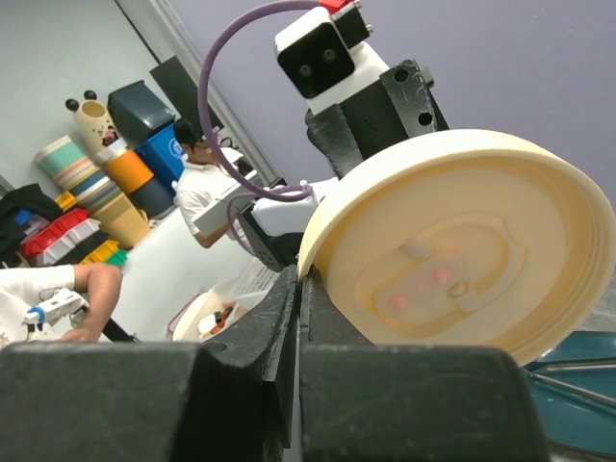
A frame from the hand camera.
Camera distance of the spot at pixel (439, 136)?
12.0 cm
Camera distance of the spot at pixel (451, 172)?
12.5 cm
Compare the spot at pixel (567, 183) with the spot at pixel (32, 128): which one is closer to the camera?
the spot at pixel (567, 183)
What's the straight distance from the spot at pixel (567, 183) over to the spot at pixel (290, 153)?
72.4 cm
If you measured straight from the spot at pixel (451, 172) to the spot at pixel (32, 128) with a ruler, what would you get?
263.8 cm
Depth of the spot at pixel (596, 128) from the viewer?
57.8 cm
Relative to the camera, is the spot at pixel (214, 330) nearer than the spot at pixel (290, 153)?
no
